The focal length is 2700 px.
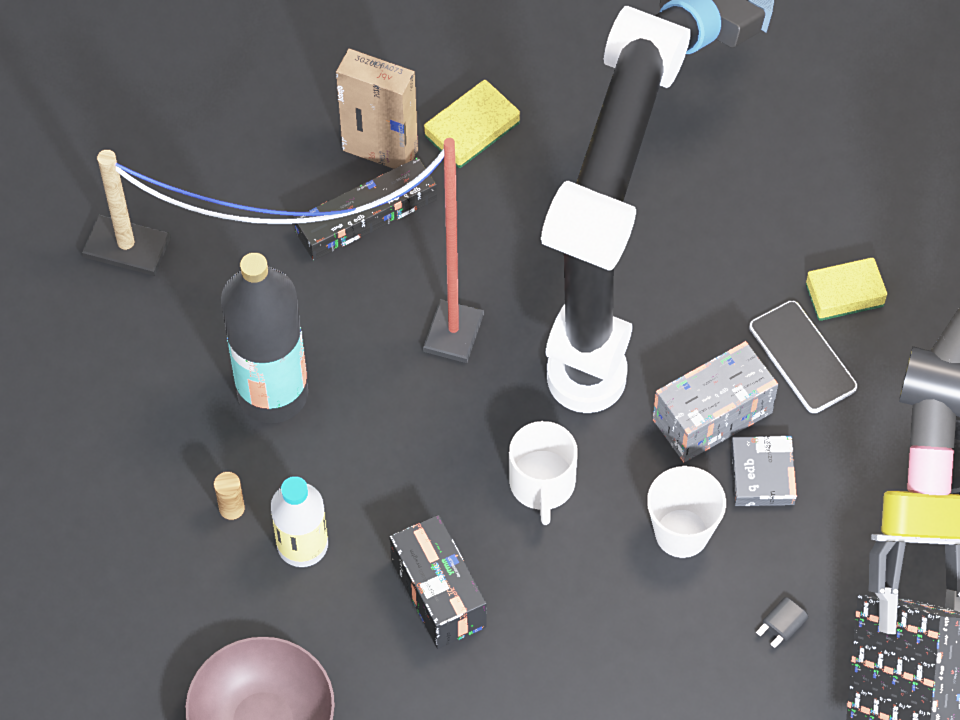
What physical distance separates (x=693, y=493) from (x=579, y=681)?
26.6cm

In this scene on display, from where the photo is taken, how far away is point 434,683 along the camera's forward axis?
3.153 m

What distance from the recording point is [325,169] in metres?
3.491

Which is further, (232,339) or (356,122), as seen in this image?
(356,122)

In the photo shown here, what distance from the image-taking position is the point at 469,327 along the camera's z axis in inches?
132.38

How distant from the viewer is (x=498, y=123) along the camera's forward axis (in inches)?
137.49

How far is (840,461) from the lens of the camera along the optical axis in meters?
3.289

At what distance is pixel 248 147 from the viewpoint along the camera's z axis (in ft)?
11.509

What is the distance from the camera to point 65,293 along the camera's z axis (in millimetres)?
3404

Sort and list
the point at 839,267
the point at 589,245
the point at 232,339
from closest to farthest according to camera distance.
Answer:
the point at 589,245 → the point at 232,339 → the point at 839,267

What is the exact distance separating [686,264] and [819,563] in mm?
439

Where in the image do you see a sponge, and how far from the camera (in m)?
(473, 122), 3.493 m

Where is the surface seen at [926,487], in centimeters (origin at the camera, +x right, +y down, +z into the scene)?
(47.7, 13.6, 288.3)

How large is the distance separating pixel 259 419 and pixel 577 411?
1.283ft

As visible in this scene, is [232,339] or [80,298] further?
[80,298]

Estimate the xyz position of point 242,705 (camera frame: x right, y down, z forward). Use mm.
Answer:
(-276, 402, 3136)

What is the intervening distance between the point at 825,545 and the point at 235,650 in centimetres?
71.5

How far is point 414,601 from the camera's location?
3.187 m
